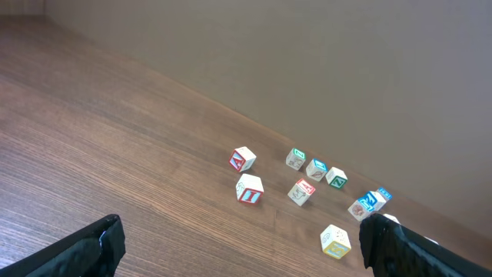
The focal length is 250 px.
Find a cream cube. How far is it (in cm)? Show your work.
Pixel: (335, 242)
Opposite edges: (324, 252), (345, 232)
Apparent span = sqrt((345 - 324)**2 + (252 - 232)**2) = 29 px
Physical span ~ 4.3 cm
Depth = focal length * physical span / apparent span = 250 * 4.3 / 29 = 37.1 cm
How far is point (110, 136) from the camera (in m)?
0.353
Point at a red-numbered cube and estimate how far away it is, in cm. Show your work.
Pixel: (248, 185)
Opposite edges: (249, 175), (249, 203)
Apparent span = 203 - 175 = 28 px
Physical span ~ 4.1 cm
Depth = focal length * physical span / apparent span = 250 * 4.1 / 28 = 36.6 cm
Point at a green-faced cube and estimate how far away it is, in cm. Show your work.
Pixel: (337, 179)
Opposite edges: (328, 171), (344, 183)
Apparent span = sqrt((344 - 328)**2 + (183 - 171)**2) = 20 px
Physical span ~ 4.1 cm
Depth = focal length * physical span / apparent span = 250 * 4.1 / 20 = 51.2 cm
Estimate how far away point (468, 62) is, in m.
0.514
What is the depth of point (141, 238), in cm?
25.2
